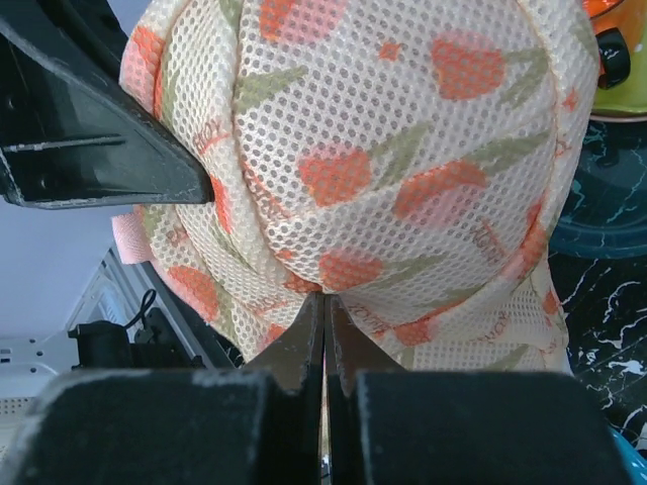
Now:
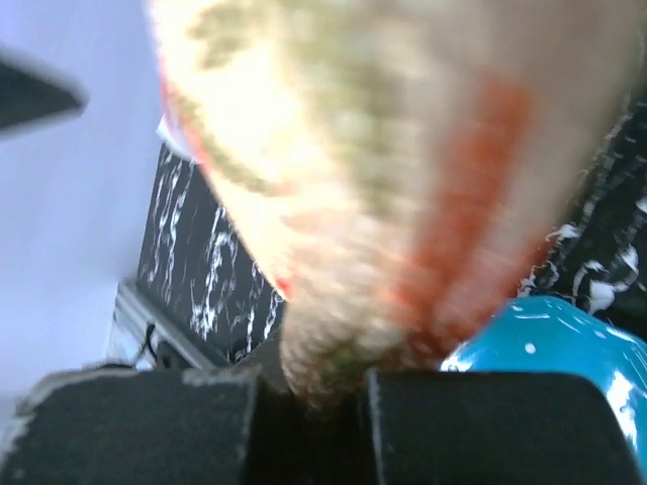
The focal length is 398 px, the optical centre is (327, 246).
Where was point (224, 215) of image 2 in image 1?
hidden
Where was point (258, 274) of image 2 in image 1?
hidden
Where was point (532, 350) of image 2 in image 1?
hidden
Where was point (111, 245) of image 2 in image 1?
hidden
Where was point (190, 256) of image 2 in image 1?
hidden
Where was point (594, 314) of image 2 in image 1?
[639, 453]
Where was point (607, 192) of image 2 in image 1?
out of view
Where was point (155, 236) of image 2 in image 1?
hidden
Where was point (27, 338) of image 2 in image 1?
[9, 261]
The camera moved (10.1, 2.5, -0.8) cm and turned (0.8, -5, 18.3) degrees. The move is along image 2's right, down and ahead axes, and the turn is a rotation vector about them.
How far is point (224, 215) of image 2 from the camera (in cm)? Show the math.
Match in image 1: hidden, so can't triangulate
Estimated depth ≈ 55.7 cm
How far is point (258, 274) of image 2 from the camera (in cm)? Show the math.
Match in image 1: hidden, so can't triangulate
Estimated depth ≈ 50.4 cm
